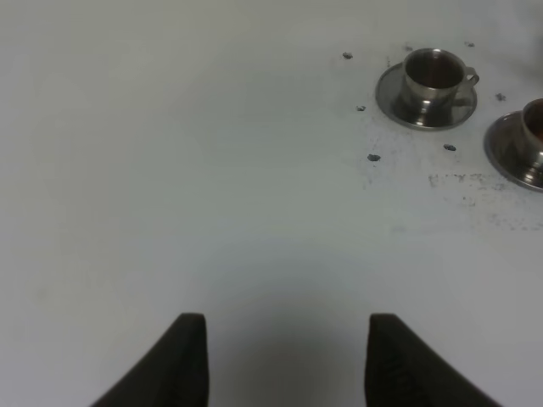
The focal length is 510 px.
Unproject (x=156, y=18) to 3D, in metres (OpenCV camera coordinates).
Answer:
(-0.134, -0.211, 0.581)

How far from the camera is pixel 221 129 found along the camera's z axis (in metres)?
0.49

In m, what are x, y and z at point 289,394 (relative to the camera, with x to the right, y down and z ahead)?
(0.009, 0.130, 0.357)

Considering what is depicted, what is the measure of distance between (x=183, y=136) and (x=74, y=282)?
16.6 centimetres

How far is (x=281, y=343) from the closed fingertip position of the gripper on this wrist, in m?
0.26

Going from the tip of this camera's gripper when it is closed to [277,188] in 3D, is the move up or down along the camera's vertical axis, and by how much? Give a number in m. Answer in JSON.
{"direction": "up", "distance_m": 0.046}

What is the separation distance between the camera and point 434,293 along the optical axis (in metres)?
0.40

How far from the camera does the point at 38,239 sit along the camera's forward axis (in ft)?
1.39

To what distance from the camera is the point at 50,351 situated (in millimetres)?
372

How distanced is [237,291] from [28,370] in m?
0.16

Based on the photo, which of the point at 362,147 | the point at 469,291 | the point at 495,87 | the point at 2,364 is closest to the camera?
the point at 2,364

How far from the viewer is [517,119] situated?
1.563 ft

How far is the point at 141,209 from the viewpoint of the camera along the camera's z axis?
0.44m

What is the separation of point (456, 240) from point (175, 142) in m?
0.26

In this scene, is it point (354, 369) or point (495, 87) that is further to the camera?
point (495, 87)

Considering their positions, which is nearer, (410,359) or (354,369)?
(410,359)

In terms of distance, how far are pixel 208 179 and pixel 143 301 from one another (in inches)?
4.84

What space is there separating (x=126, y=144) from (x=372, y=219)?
235 millimetres

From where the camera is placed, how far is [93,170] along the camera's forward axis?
18.20 inches

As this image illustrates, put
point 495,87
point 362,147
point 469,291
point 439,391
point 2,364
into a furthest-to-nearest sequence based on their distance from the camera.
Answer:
point 495,87 → point 362,147 → point 469,291 → point 2,364 → point 439,391

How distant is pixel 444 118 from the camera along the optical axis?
489 mm

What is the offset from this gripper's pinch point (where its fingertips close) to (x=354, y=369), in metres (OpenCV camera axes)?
(0.052, 0.085, 0.243)

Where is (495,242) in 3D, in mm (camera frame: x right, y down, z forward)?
(180, 30, 425)

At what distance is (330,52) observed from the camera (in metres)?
0.55

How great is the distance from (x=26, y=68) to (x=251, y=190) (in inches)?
11.03

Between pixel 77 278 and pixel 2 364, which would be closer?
pixel 2 364

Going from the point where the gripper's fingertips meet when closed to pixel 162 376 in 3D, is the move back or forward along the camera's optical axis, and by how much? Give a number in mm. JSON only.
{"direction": "back", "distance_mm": 34}
